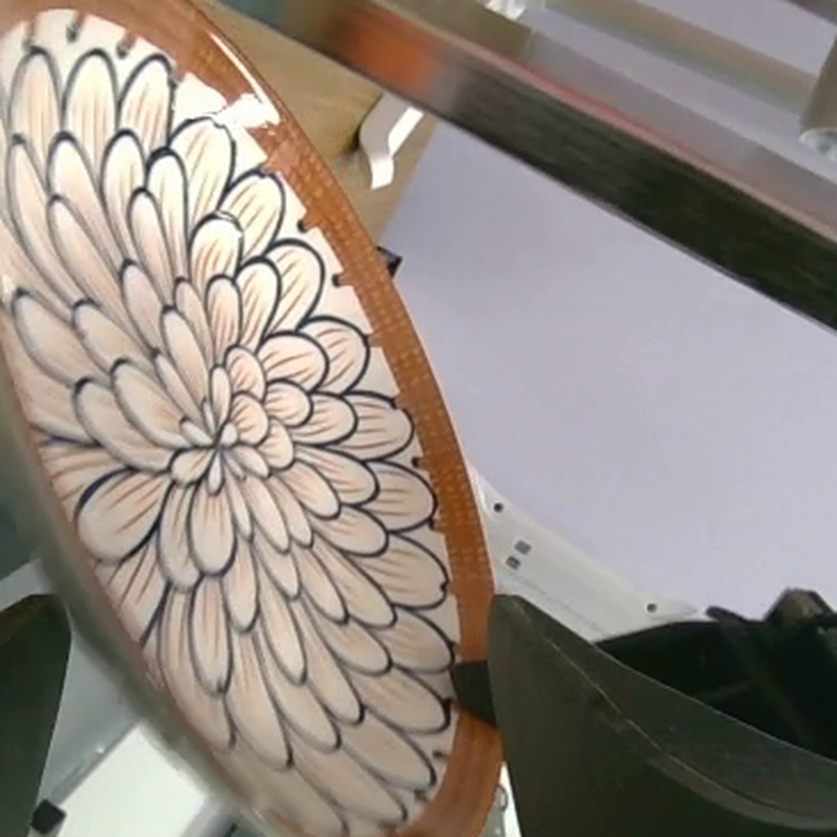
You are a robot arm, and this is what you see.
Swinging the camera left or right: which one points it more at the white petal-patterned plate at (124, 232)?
left
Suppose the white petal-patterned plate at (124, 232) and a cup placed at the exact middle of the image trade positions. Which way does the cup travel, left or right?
left
